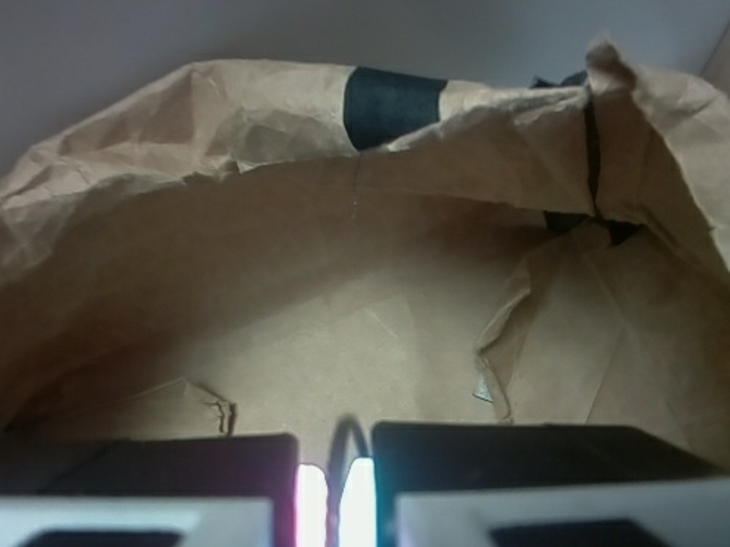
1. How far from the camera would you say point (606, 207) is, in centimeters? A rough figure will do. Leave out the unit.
12
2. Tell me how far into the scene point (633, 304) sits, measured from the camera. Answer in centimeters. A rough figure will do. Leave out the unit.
17
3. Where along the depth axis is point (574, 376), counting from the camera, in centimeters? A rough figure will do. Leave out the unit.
17
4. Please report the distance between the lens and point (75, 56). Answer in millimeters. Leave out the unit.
112
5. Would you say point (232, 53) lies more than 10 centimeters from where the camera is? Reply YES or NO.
YES
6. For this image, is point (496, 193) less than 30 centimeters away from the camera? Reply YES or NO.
YES
